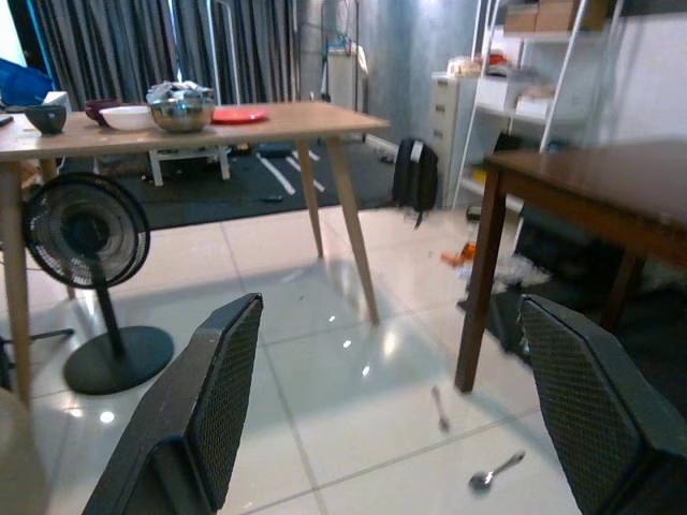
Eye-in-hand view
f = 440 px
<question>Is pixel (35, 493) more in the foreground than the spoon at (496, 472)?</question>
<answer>Yes</answer>
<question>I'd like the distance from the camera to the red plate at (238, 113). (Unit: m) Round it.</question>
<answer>Roughly 1.28 meters.</answer>
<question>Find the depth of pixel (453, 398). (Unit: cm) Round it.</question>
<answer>118 centimeters from the camera.</answer>
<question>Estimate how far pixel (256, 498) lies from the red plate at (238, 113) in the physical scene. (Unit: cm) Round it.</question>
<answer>About 101 centimeters apart.</answer>
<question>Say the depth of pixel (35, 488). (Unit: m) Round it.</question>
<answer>About 0.84 meters.</answer>
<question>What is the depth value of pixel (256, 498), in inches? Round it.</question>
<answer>I'd estimate 37 inches.</answer>
